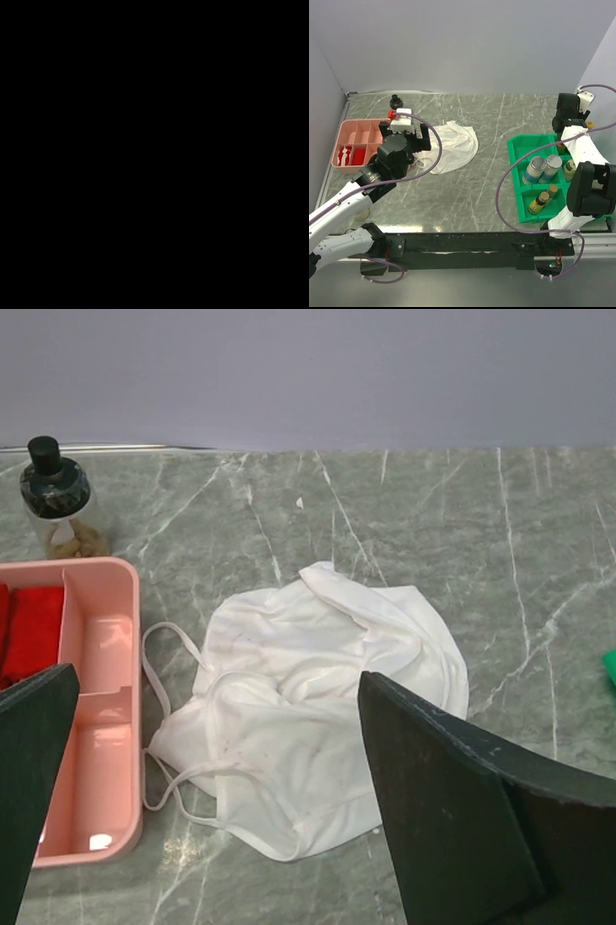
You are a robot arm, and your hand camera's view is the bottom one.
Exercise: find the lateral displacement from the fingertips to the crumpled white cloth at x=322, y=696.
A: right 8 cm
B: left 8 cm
A
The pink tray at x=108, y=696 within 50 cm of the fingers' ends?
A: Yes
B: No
A
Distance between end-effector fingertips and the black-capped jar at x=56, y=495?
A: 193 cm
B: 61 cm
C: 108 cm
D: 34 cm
D
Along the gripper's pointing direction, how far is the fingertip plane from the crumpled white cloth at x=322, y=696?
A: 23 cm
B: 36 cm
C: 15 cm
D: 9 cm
C
